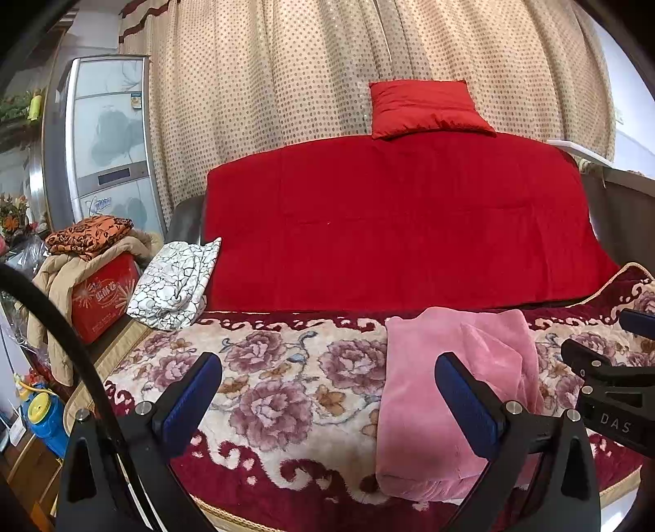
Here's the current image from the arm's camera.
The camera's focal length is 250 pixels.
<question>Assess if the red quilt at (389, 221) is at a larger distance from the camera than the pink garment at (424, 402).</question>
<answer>Yes</answer>
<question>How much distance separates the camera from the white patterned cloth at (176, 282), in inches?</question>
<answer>Around 25.6 in</answer>
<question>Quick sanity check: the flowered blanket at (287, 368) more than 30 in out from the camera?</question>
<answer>No</answer>
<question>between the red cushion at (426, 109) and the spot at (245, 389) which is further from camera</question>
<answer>The red cushion at (426, 109)</answer>
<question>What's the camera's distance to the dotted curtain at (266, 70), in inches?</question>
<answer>Around 29.3 in</answer>
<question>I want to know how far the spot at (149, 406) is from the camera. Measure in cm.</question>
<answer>Around 6.6 cm</answer>
